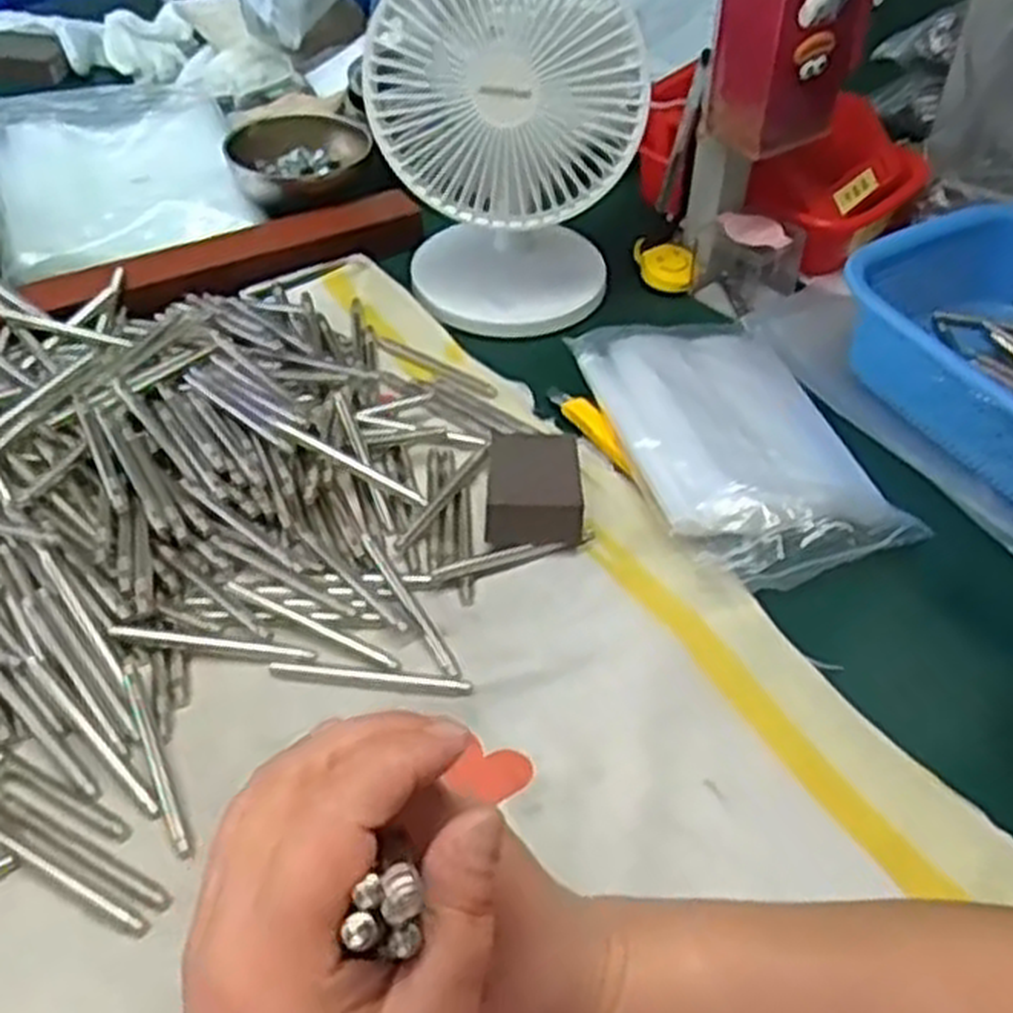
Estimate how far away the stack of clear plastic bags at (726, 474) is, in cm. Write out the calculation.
Edges: (568, 341), (929, 535)
Real size ≈ 23.7 cm
Size in the image = √((929 - 568)² + (535 - 341)²) = 410 px
Focal length ≈ 1020 px
Depth = focal length · real size / size in the image = 1020 · 23.7 / 410 = 59.0 cm
